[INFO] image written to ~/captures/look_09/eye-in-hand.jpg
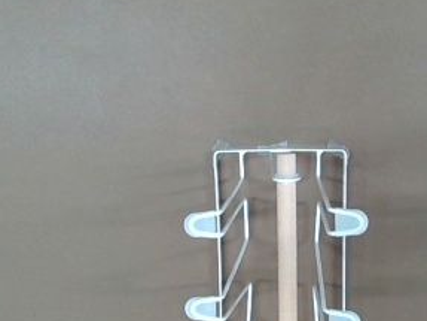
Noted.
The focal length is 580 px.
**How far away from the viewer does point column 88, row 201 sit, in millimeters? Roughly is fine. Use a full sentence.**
The camera is separated from point column 88, row 201 by 602 mm.

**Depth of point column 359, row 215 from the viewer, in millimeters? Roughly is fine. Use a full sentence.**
The z-distance from the camera to point column 359, row 215 is 421 mm.

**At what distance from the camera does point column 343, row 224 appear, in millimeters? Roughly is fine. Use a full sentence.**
In this image, the depth of point column 343, row 224 is roughly 423 mm.

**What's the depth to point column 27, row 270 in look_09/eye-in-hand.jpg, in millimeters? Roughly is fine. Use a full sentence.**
Point column 27, row 270 in look_09/eye-in-hand.jpg sits 617 mm from the camera.

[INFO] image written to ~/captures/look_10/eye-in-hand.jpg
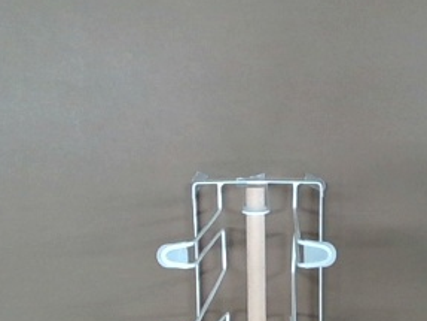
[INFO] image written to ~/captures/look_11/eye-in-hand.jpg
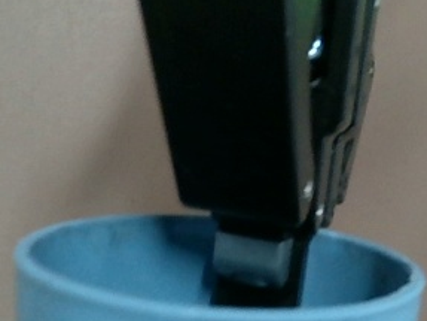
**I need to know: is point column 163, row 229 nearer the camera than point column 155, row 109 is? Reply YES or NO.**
YES

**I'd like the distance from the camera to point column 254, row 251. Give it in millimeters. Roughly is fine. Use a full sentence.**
Relative to the camera, point column 254, row 251 sits at a depth of 145 mm.

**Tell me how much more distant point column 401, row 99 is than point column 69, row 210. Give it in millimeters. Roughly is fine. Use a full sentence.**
The extra depth of point column 401, row 99 over point column 69, row 210 is 81 mm.

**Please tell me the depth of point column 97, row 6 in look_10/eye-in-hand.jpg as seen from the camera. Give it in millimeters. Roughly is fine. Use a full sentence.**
From the lens, point column 97, row 6 in look_10/eye-in-hand.jpg is about 594 mm away.

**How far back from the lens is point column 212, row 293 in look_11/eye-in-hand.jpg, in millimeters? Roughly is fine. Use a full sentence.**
The range from the camera to point column 212, row 293 in look_11/eye-in-hand.jpg is 161 mm.

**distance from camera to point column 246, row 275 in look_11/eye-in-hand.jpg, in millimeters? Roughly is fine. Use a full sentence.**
The photo places point column 246, row 275 in look_11/eye-in-hand.jpg at a depth of 148 mm.

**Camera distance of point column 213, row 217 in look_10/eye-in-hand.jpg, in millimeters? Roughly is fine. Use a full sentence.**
Relative to the camera, point column 213, row 217 in look_10/eye-in-hand.jpg sits at a depth of 549 mm.

